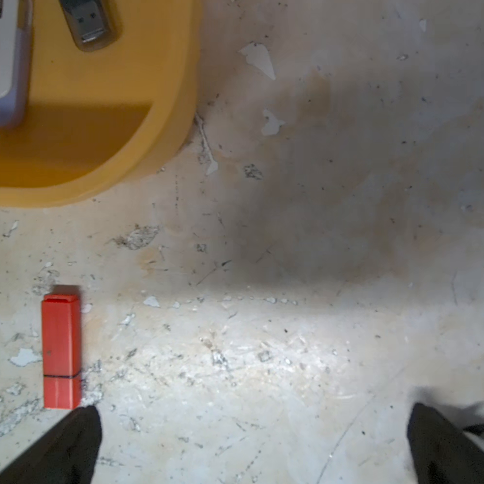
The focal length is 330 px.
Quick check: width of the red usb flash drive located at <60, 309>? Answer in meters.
Best guess: 0.018 meters.
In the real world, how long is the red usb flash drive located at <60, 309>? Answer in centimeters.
Roughly 5.5 centimeters at its longest.
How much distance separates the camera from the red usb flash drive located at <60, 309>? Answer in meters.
Roughly 0.161 meters from the viewpoint.
